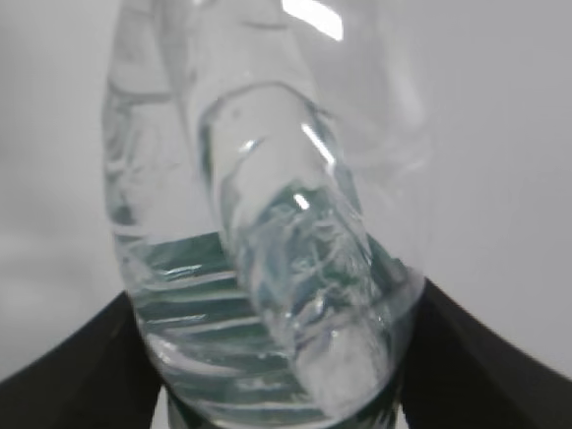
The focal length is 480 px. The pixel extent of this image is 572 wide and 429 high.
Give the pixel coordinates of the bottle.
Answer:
(260,220)

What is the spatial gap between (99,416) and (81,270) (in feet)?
0.510

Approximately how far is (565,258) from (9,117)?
13.28 inches

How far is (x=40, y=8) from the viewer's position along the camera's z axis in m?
0.220

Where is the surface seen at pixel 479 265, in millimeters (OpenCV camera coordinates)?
(139, 36, 352)

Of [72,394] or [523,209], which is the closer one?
[72,394]

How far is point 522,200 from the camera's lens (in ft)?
1.124

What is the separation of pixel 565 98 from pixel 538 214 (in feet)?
0.267

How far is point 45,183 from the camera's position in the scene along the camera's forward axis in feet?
0.683

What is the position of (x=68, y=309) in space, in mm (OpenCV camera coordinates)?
(-93, 41, 210)

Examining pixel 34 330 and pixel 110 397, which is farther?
pixel 34 330

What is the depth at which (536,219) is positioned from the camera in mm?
339

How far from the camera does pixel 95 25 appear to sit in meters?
0.252

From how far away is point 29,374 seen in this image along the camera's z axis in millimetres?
76

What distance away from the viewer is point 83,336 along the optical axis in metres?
0.087

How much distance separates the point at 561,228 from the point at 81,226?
0.302m

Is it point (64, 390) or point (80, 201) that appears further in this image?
point (80, 201)

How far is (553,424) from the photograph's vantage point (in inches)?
2.42
